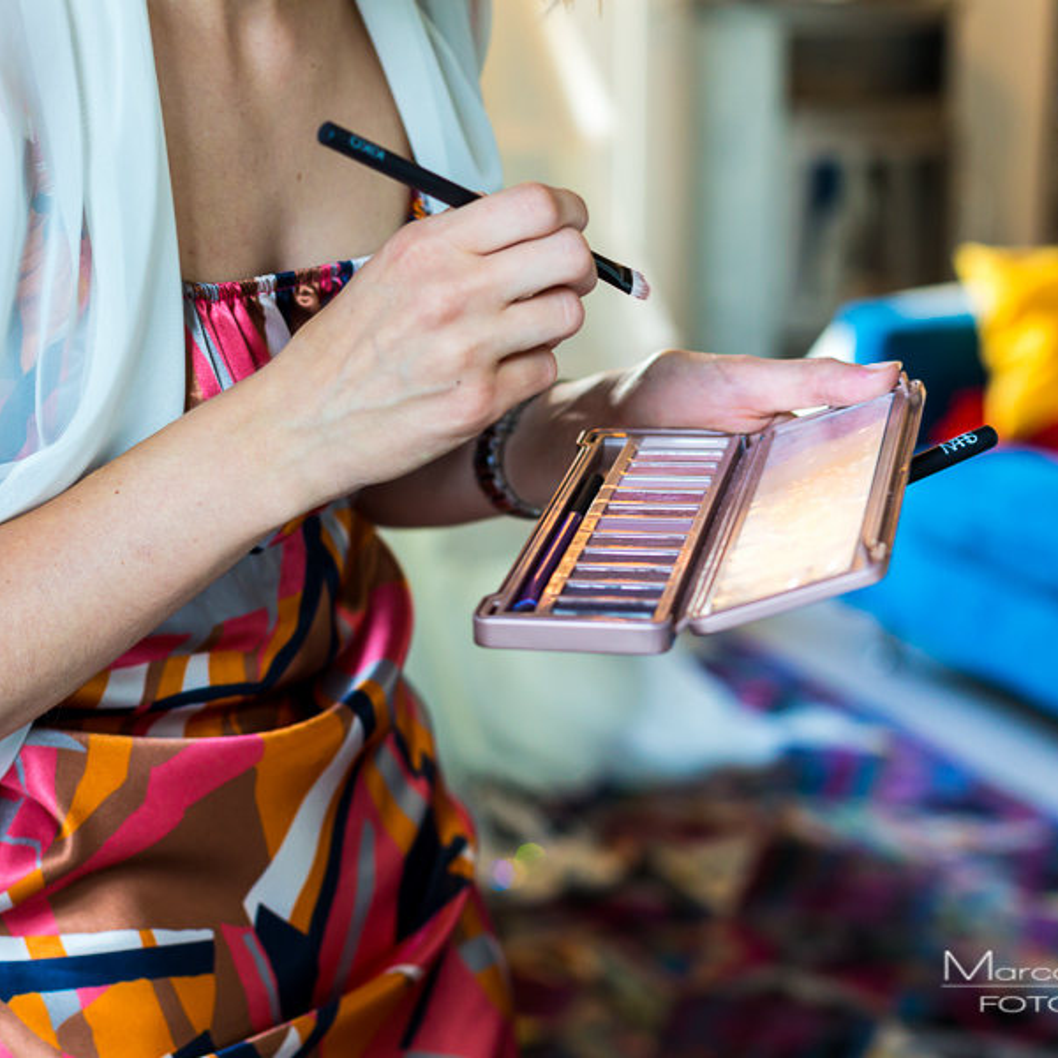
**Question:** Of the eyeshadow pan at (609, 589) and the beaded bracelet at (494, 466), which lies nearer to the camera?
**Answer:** The eyeshadow pan

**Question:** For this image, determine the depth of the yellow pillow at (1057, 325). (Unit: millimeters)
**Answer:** 2355 mm

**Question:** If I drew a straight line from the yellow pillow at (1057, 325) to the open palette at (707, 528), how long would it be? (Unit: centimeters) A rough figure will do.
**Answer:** 179 cm

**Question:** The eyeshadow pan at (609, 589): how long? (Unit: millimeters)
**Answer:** 37 mm

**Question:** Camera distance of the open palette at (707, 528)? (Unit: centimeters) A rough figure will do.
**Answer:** 71 cm

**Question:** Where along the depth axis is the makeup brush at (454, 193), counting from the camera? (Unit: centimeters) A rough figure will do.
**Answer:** 76 cm

